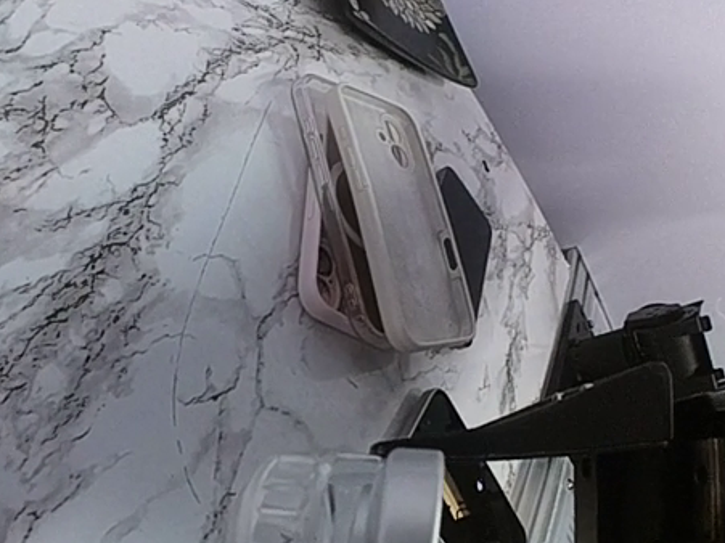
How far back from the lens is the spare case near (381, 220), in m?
0.282 meters
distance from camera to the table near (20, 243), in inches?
6.4 inches
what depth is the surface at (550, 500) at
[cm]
39.2 centimeters
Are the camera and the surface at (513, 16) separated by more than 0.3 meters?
yes
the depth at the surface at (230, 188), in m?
0.248 meters
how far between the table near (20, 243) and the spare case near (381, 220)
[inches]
6.9 inches
